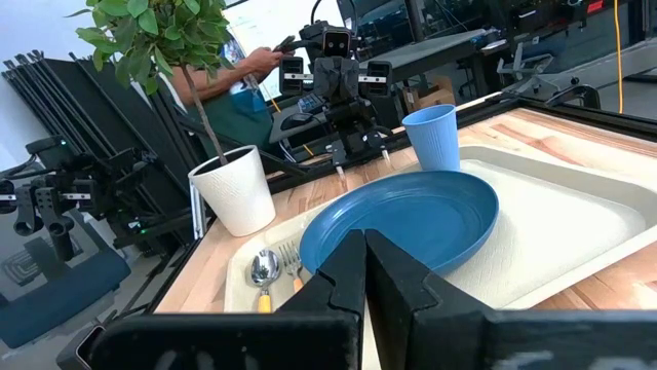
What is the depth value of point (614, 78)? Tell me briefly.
3.159 m.
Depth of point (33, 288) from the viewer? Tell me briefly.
Looks like 1.594 m.
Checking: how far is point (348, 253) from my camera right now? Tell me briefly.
I'd say 0.086 m.
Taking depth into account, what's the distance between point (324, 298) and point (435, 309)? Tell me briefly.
About 0.020 m, straight-line.
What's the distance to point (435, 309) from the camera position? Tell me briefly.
0.059 m or so.
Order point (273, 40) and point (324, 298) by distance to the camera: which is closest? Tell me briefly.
Point (324, 298) is closer.
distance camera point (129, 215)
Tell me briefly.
0.842 m.
